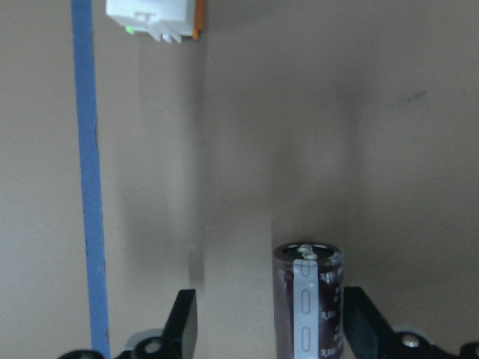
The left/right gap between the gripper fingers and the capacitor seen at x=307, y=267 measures 1.4 cm right.
